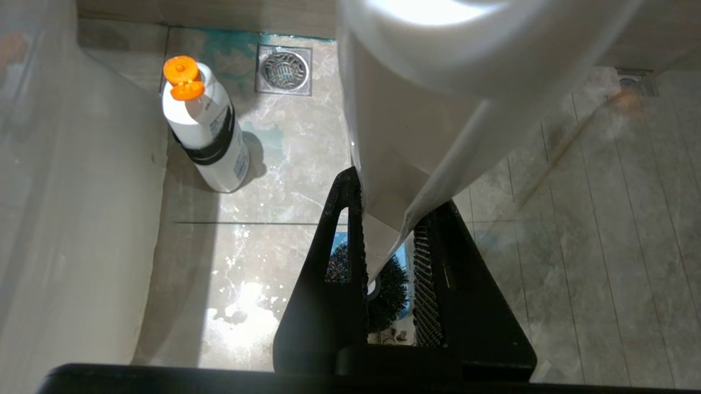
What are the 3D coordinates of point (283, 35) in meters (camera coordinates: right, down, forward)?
(-0.130, -0.301, 0.663)

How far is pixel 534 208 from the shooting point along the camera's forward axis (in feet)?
2.060

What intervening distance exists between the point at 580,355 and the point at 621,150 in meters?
0.406

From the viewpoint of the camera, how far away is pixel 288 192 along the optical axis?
23.10 inches

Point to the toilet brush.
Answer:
[389, 289]

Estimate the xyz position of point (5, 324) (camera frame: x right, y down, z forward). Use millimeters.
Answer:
(-237, 90, 237)

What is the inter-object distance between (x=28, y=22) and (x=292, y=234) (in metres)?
0.404

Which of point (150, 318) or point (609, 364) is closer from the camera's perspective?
point (150, 318)

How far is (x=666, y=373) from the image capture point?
0.584m

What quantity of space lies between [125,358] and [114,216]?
19.8 centimetres

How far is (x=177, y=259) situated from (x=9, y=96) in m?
0.373

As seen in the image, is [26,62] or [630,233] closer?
[26,62]

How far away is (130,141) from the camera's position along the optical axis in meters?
0.452

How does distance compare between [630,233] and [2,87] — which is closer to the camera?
[2,87]

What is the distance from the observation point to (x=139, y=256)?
0.483 m

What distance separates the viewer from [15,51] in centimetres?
20.4

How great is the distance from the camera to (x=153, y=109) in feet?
1.732

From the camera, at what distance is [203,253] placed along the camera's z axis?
54.2cm
